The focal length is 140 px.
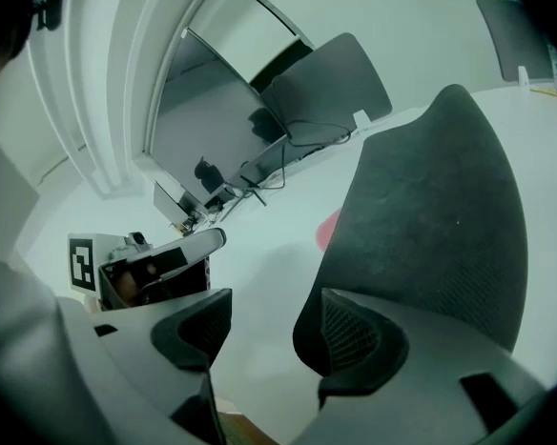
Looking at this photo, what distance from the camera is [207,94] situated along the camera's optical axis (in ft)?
0.832

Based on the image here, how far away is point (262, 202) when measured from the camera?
1.371 feet

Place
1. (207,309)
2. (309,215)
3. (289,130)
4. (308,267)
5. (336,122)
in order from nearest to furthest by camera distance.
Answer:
(207,309) → (308,267) → (309,215) → (336,122) → (289,130)

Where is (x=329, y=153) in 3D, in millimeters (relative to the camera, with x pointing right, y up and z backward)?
(143, 191, -366)

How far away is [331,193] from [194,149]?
18.18 inches

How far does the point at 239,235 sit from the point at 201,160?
30.8 centimetres

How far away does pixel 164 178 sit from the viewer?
1.130 metres

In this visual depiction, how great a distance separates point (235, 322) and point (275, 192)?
0.350 m

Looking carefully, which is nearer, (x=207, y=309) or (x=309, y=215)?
(x=207, y=309)

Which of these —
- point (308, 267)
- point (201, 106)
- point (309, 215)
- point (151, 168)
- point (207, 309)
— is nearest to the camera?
point (207, 309)

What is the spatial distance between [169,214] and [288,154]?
126.8cm

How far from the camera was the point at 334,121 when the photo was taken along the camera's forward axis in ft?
1.124

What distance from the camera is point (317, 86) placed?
28.4 cm

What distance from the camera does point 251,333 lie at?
0.157 metres

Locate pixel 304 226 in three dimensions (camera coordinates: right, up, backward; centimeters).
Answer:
(4.3, -0.6, -23.6)

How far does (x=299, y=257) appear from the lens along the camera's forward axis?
0.198 metres

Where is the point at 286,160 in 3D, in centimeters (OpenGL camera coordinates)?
(2.9, 22.5, -49.6)

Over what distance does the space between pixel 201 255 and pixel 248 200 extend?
45.2 centimetres

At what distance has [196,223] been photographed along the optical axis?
1190 mm

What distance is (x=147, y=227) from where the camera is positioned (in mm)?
1249

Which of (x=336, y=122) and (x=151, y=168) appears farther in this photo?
(x=151, y=168)

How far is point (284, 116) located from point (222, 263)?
1.489ft

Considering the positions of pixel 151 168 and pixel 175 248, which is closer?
pixel 175 248
